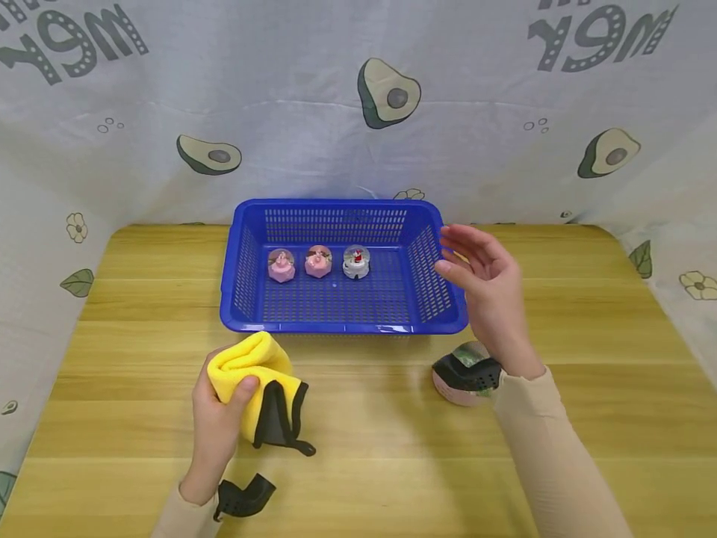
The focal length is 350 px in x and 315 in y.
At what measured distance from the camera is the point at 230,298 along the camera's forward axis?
1.560ft

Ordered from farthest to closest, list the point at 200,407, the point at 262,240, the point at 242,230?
the point at 262,240
the point at 242,230
the point at 200,407

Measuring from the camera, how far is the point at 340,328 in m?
0.580

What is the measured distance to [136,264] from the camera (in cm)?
58.5

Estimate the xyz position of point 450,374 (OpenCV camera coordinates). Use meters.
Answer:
(0.091, 0.118, 0.371)

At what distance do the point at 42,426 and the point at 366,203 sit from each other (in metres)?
0.611

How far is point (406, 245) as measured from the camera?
2.187 feet

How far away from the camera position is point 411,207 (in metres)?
0.621

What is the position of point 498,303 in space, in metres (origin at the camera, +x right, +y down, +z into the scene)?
(0.129, 0.036, 0.354)

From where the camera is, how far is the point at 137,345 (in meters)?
0.509

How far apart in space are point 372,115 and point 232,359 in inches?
15.27

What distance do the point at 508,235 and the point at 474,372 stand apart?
1.492ft

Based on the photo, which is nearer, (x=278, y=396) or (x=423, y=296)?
(x=278, y=396)

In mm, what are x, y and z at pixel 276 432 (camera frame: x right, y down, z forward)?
(-88, 194, 365)

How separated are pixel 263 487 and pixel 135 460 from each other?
199 mm

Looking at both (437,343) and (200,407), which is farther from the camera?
(437,343)

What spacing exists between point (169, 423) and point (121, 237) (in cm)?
40.0

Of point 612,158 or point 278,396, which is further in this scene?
point 612,158

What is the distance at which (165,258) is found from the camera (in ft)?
1.992

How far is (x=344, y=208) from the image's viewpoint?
2.029ft

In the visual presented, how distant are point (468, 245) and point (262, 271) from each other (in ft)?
1.163

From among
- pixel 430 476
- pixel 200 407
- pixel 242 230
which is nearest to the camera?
pixel 200 407

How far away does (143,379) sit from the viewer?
1.585 ft
